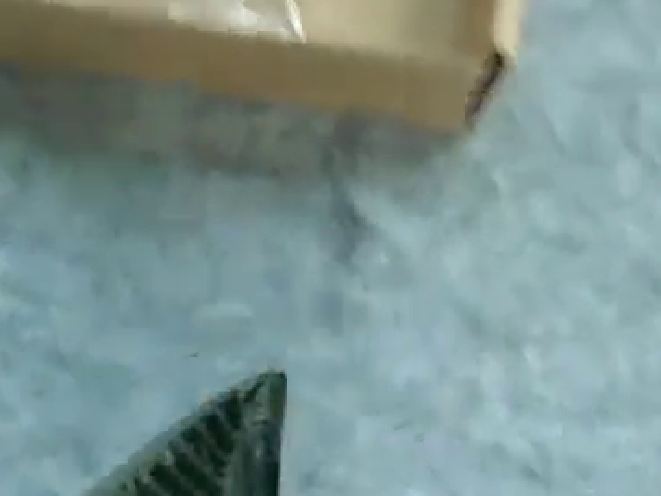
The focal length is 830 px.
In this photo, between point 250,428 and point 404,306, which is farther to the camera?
point 404,306

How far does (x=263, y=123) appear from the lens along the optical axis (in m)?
0.221

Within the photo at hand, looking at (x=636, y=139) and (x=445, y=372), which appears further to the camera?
(x=636, y=139)

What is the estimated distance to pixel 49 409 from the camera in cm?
19.5

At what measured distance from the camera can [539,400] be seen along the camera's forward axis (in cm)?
19.8

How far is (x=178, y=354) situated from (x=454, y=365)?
66mm

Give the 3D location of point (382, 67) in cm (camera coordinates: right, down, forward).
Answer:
(1.2, -4.2, 19.3)

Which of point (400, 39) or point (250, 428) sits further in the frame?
point (400, 39)

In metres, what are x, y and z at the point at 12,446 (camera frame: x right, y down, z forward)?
(-0.071, 0.045, 0.192)

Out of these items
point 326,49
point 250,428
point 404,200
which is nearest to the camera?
point 250,428

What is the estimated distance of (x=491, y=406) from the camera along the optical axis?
197mm

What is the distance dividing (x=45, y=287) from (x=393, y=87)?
9.7 cm

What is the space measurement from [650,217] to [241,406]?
141 millimetres

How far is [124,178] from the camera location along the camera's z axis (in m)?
0.215

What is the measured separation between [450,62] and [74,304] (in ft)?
0.346

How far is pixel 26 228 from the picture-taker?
209 millimetres

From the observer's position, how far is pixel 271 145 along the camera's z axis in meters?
0.218

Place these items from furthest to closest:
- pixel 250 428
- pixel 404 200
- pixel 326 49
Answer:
pixel 404 200
pixel 326 49
pixel 250 428

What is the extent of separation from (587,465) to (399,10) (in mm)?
130

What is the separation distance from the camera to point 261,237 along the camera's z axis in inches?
8.27

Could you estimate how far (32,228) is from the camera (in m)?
0.209

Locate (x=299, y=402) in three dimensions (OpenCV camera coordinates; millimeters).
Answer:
(-7, 36, 197)
